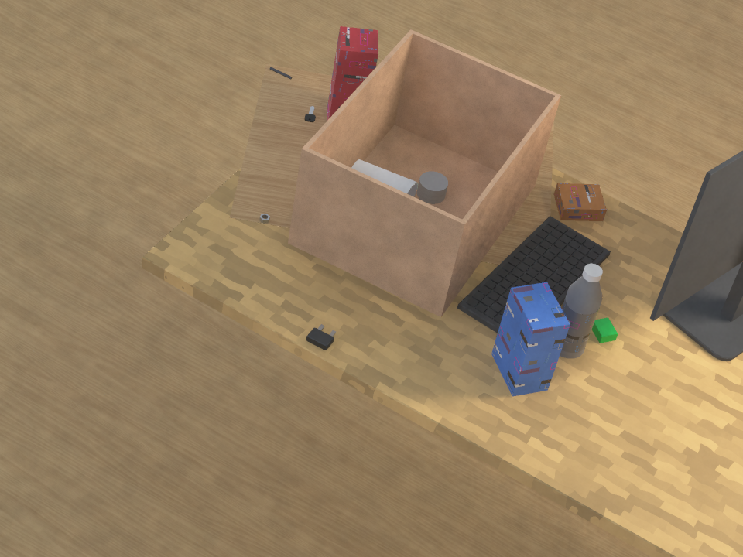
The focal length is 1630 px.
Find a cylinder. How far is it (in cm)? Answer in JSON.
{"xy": [432, 187], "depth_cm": 292.2}
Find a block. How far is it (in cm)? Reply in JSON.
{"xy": [604, 330], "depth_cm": 275.9}
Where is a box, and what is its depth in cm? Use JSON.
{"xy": [580, 202], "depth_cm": 296.0}
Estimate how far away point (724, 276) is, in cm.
290.6
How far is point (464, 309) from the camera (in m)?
2.758
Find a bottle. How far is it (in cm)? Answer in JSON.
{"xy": [581, 310], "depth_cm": 264.4}
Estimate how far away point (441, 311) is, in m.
2.742
